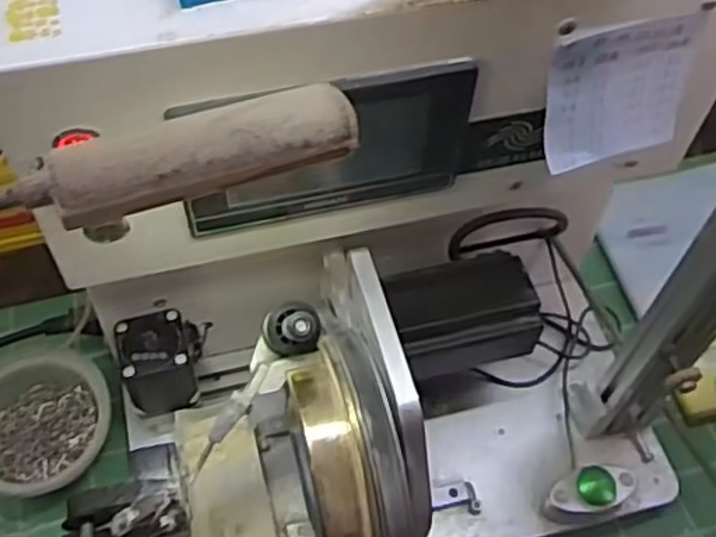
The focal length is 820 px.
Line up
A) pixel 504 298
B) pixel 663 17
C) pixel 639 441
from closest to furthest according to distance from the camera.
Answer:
pixel 663 17 < pixel 504 298 < pixel 639 441

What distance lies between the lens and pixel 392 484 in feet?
1.22

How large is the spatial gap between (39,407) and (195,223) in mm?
248

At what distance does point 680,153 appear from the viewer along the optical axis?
0.46 meters

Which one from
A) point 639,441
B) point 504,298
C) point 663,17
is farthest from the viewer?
point 639,441

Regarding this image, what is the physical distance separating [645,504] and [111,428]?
1.159 ft

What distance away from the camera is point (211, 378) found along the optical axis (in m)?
0.58

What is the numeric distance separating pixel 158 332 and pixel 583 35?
0.973 feet

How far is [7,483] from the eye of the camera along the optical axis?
53.2cm

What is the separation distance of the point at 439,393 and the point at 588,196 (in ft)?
0.56

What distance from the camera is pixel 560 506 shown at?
519 millimetres

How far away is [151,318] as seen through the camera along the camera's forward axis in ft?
1.65

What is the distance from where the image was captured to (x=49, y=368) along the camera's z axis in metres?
0.56

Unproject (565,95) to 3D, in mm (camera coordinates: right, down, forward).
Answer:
(97, -82, 383)

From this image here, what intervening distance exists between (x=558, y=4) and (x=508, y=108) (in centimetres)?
5.6

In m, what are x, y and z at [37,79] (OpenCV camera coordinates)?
(-0.123, -0.073, 0.302)

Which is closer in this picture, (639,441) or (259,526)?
(259,526)

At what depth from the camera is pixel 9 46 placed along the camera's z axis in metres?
0.29

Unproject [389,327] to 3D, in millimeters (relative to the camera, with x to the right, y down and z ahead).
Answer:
(15, 28, 395)

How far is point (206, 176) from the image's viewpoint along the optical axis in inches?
9.27

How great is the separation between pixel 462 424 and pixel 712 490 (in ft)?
0.54

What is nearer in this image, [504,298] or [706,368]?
[504,298]
